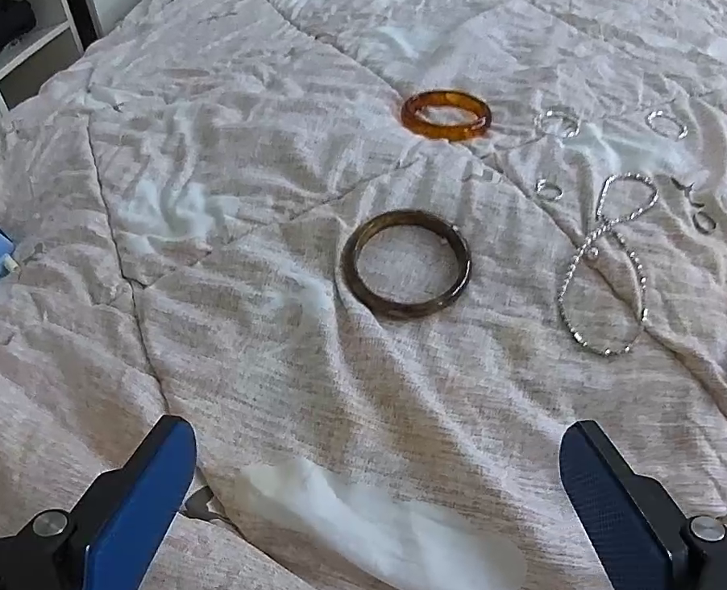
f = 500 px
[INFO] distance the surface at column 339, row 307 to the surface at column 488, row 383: 0.09 metres
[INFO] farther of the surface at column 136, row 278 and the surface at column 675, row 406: The surface at column 136, row 278
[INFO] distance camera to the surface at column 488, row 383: 0.25 metres
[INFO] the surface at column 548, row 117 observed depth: 0.39 metres
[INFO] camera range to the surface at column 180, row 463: 0.10 metres
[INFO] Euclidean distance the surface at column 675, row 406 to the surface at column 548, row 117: 0.27 metres
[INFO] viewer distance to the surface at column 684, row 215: 0.30 metres
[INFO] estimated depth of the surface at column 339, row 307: 0.28 metres
